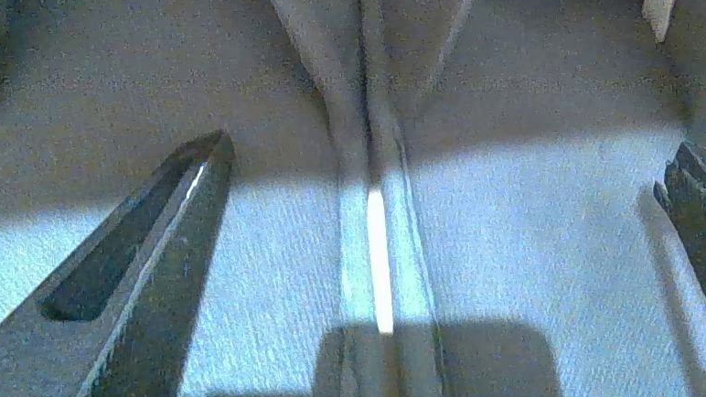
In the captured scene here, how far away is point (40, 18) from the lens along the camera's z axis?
0.166 metres

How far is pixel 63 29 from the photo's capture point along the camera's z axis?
165 mm

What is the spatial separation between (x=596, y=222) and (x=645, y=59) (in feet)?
0.174

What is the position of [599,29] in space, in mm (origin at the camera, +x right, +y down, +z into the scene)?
(69, -47, 161)

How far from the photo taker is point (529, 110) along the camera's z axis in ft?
0.494

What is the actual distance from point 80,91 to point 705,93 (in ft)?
0.526

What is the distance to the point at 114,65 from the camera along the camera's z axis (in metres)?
0.161

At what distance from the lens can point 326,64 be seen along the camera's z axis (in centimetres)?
14.2

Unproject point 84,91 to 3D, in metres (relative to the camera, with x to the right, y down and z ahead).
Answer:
(-0.068, -0.028, 0.157)

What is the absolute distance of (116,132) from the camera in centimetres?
15.1

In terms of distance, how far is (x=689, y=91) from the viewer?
14.9cm

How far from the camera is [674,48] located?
153mm

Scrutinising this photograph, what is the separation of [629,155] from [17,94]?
0.497ft

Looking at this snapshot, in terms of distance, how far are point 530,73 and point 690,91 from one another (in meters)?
0.042

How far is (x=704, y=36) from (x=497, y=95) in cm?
5.4

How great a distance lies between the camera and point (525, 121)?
149 mm

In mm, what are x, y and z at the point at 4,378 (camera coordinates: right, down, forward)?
(-40, 20, 71)
